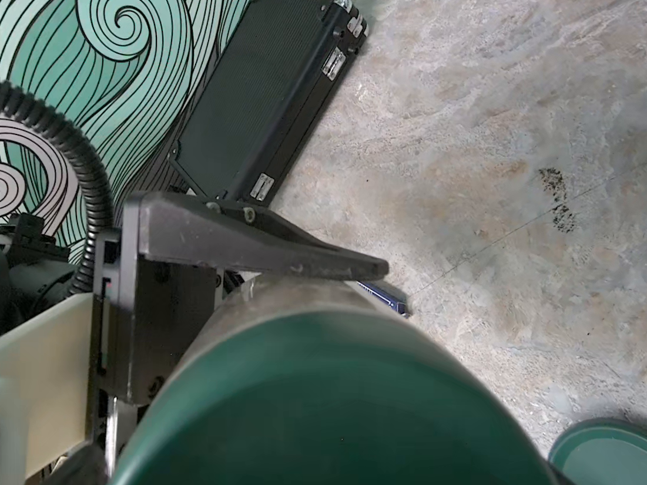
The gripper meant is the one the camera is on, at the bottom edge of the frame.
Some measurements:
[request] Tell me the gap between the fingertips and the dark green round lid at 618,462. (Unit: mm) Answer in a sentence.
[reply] The gap from the gripper tips to the dark green round lid at 618,462 is around 276 millimetres.
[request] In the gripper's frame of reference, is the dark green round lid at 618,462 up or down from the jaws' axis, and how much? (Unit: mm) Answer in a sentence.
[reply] The up/down move of the end effector in its own frame that lines it up with the dark green round lid at 618,462 is 146 millimetres down.
